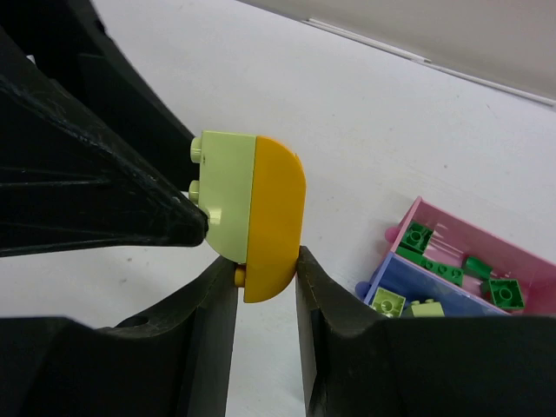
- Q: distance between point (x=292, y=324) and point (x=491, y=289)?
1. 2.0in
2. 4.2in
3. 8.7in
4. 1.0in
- 3. 8.7in
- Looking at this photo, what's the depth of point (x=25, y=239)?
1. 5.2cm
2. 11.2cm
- 2. 11.2cm
